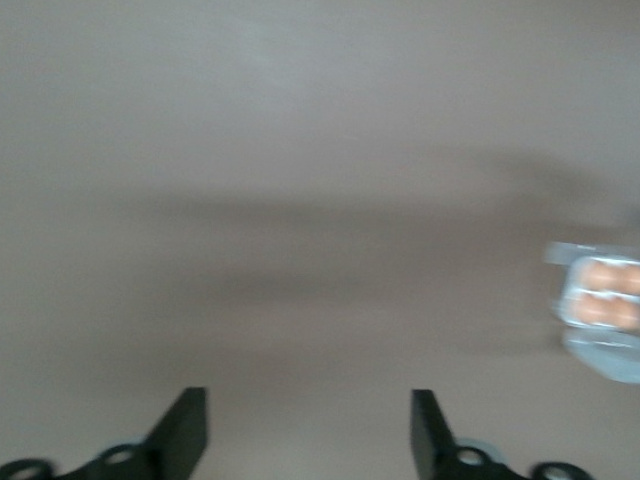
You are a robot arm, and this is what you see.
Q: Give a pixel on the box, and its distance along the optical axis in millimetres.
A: (x=614, y=312), 558 mm
